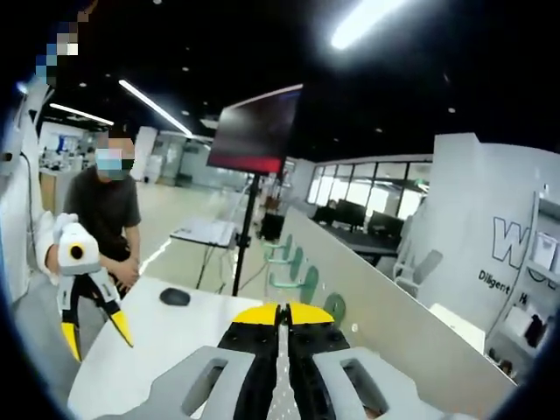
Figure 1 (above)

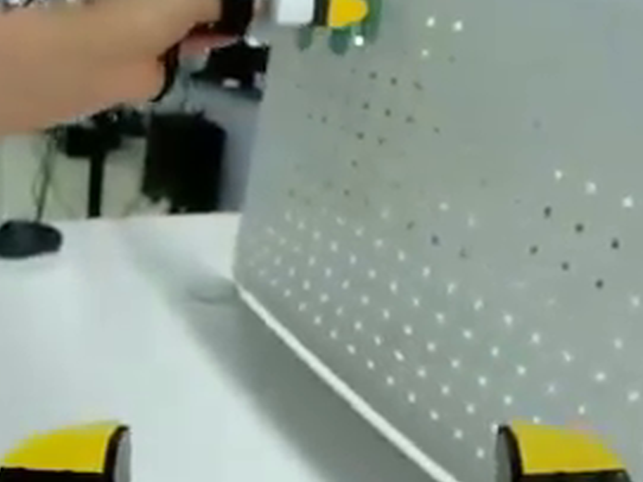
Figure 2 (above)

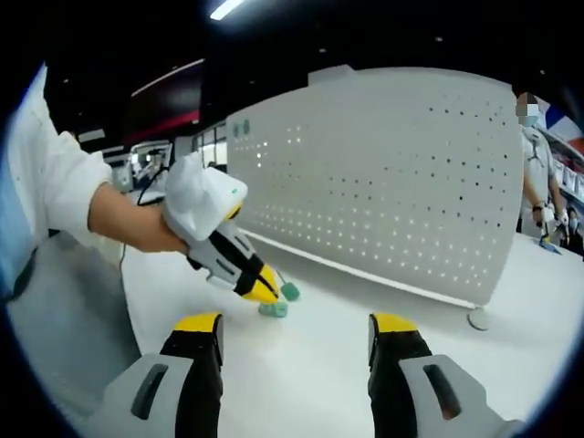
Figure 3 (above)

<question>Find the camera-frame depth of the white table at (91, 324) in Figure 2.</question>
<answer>0.46 m</answer>
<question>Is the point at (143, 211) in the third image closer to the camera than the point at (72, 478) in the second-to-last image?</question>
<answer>No</answer>
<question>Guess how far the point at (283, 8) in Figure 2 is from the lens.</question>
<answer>0.28 m</answer>
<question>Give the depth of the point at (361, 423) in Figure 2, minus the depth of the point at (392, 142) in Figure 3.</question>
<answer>0.17 m</answer>
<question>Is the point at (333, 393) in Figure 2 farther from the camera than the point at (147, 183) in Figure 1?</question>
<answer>No</answer>
